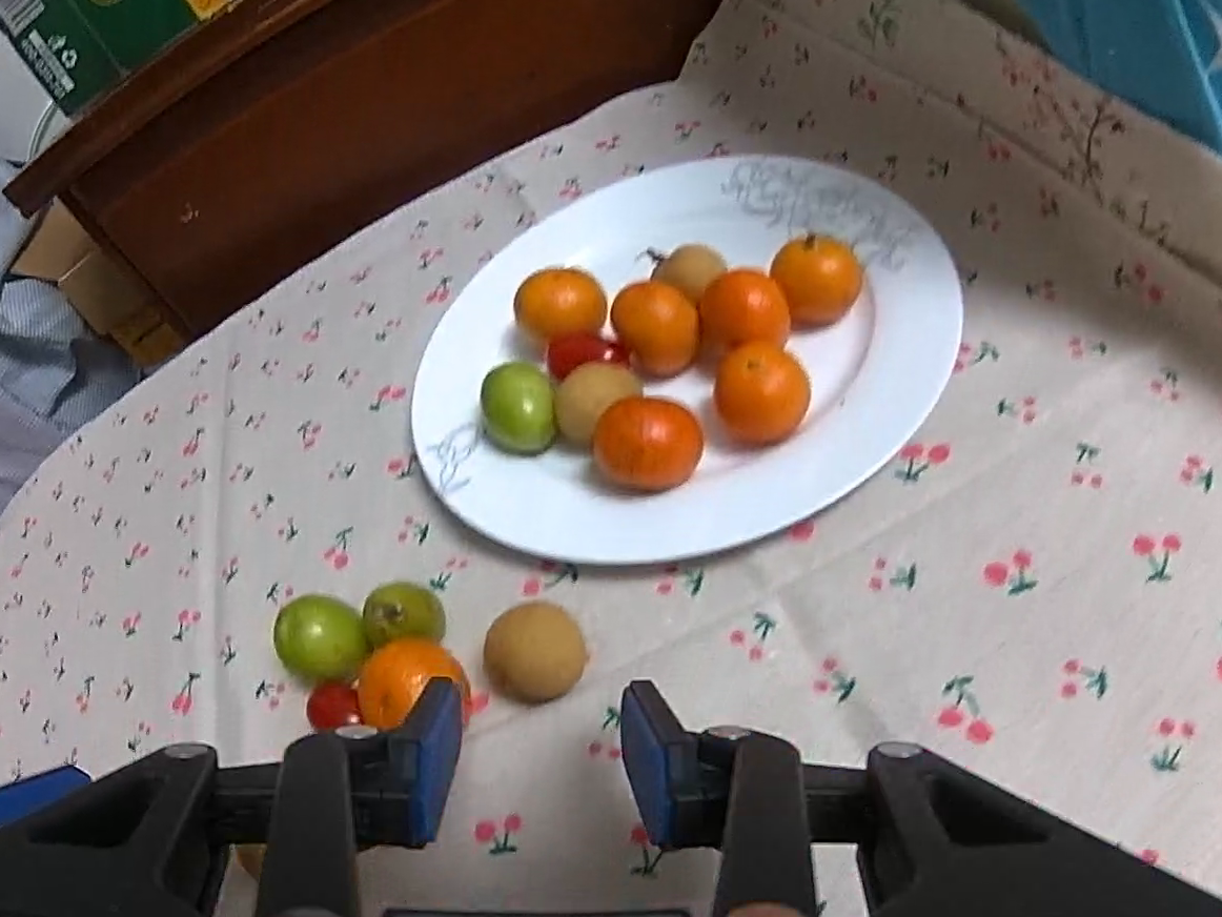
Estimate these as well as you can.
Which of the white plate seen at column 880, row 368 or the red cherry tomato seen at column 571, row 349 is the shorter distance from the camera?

The white plate

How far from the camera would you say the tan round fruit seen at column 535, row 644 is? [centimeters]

Around 20.4 centimeters

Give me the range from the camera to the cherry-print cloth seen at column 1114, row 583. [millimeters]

Around 159 millimeters

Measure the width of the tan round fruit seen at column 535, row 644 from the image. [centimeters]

Around 2.8 centimeters

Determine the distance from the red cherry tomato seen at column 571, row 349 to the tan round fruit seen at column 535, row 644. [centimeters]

Around 11.1 centimeters

